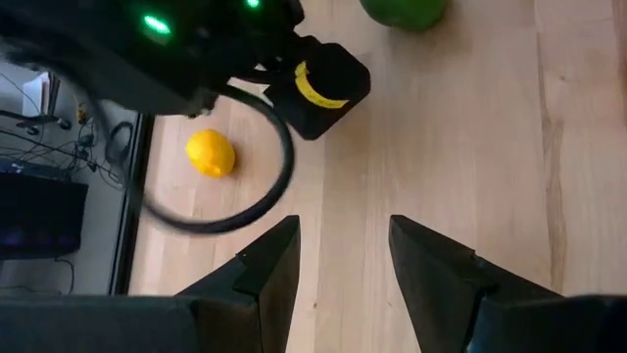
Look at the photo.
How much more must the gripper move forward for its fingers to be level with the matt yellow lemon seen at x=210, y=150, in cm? Approximately 24.9 centimetres.
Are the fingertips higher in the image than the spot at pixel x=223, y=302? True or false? True.
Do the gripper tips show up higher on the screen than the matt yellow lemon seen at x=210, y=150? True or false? False.
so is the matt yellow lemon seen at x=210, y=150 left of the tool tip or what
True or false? true
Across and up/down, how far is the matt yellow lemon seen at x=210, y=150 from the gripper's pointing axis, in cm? Left: 13.0 centimetres / down: 3.5 centimetres.
